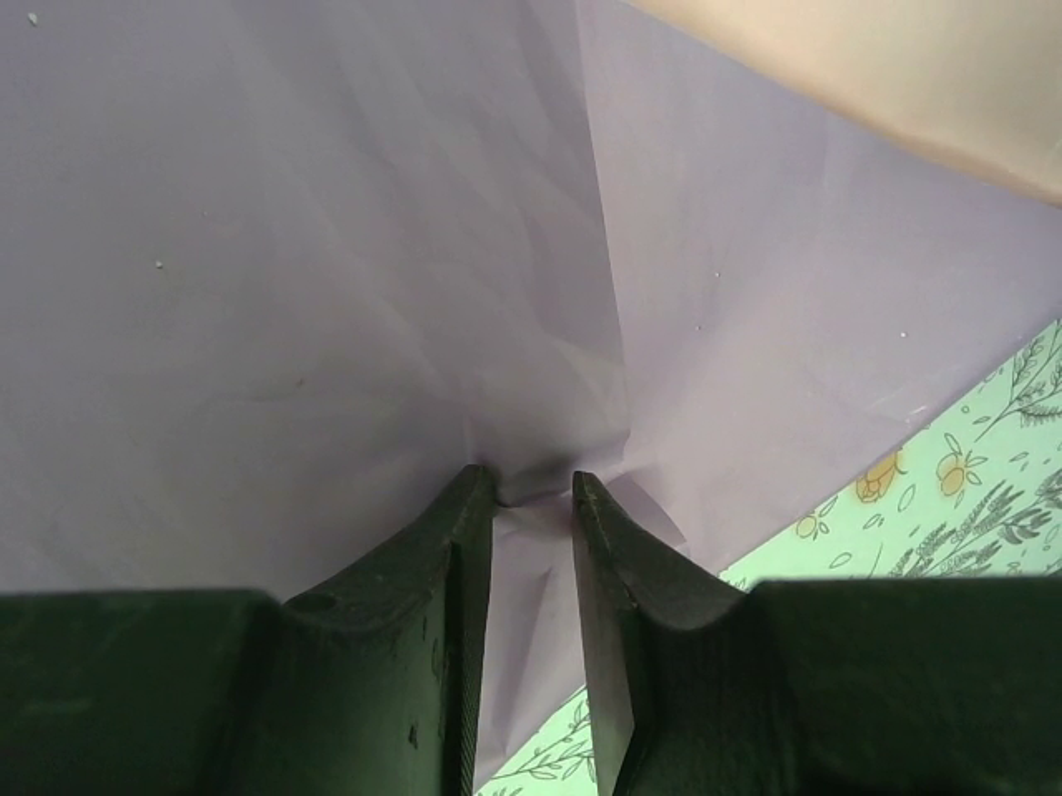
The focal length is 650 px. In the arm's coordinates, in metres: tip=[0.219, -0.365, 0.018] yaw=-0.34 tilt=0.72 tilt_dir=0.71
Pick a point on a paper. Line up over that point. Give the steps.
Paper: pixel (440, 228)
Where the gripper would land: (518, 470)
Error right in the image: about -0.018 m
Error up in the image: about 0.056 m
Image right, in the arm's axes = (cos(yaw), sin(yaw)) = (cos(-0.34), sin(-0.34)) = (0.943, -0.333)
Image up, in the arm's axes = (-sin(yaw), cos(yaw)) = (0.333, 0.943)
Move = error right * image right + error up * image up = -0.018 * (0.943, -0.333) + 0.056 * (0.333, 0.943) = (0.002, 0.059) m
New position = tip + move = (0.219, -0.365) + (0.002, 0.059) = (0.221, -0.306) m
Distance to move = sqrt(0.002^2 + 0.059^2) = 0.059 m
Lined up before moving (within 0.02 m)? 0.059 >= 0.02, so no
